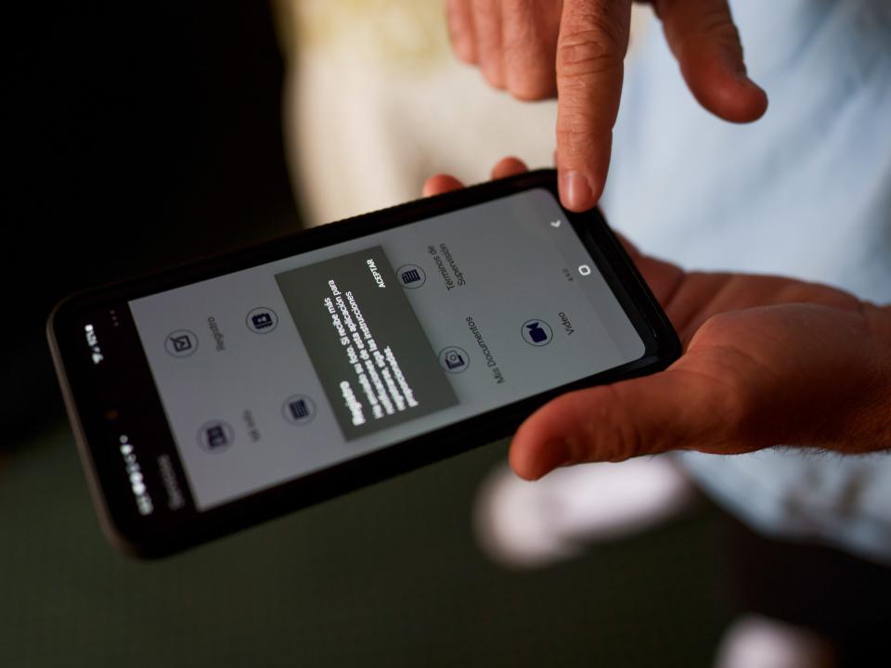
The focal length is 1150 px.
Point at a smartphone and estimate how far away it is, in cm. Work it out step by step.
Position in the image: (341, 355)
Edge pixels: (76, 434), (633, 267)
Apparent size = √((633 - 76)² + (434 - 267)²) = 581 px
True size ≈ 14.6 cm
Distance from the camera = focal length × true size / apparent size = 1150 × 14.6 / 581 = 28.9 cm
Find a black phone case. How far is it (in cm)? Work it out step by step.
Position in the image: (335, 476)
Edge pixels: (80, 448), (641, 281)
Apparent size = √((641 - 80)² + (448 - 281)²) = 585 px
True size ≈ 14.2 cm
Distance from the camera = focal length × true size / apparent size = 1150 × 14.2 / 585 = 27.9 cm
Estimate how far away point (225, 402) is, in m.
0.280
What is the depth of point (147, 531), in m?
0.261
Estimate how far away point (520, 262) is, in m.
0.309
